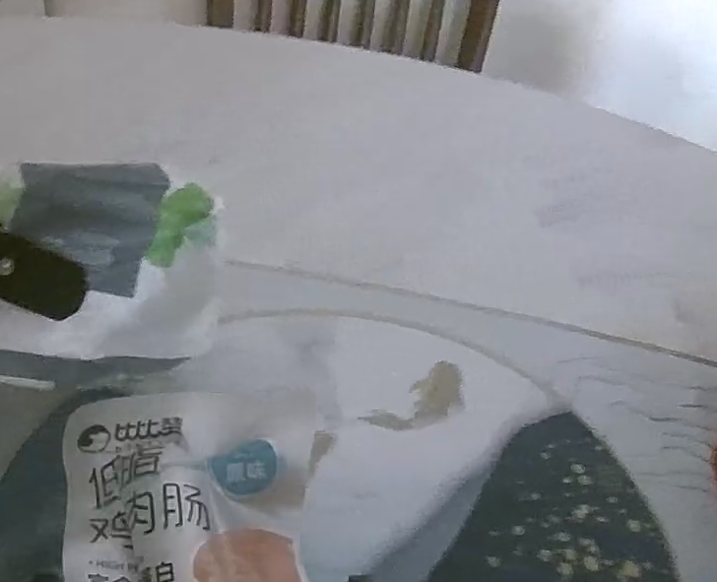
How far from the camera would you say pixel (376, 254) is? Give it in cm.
about 35.0 centimeters
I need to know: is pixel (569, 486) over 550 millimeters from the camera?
no
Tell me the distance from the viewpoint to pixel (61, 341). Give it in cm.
about 19.2 centimeters
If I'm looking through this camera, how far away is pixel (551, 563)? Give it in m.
about 0.233 meters
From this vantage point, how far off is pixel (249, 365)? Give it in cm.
about 27.8 centimeters
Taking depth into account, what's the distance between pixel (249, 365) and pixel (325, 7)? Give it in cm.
about 99.0 centimeters
